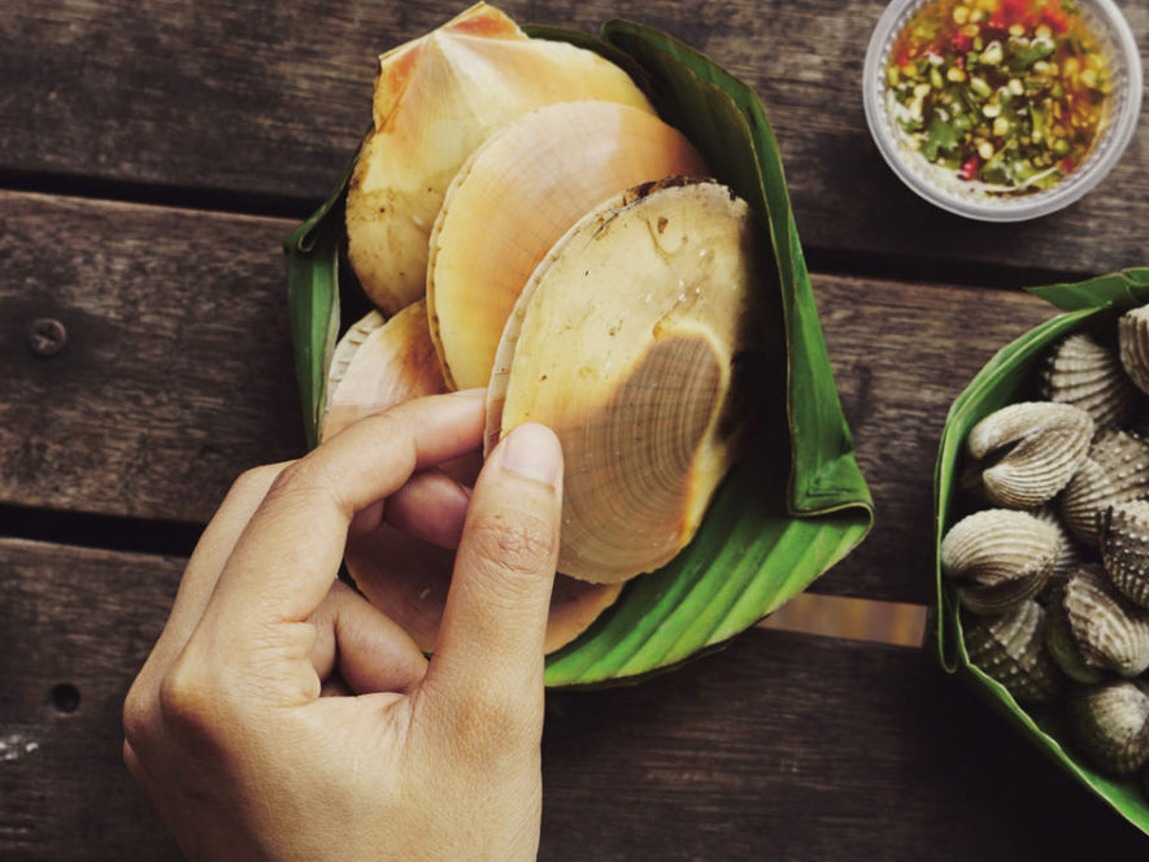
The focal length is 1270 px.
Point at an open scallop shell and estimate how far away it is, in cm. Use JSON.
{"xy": [639, 369], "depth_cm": 28.8}
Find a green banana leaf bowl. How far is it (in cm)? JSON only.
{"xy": [787, 455], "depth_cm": 32.4}
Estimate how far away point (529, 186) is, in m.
0.280
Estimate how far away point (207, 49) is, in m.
0.350
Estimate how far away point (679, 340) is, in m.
0.292
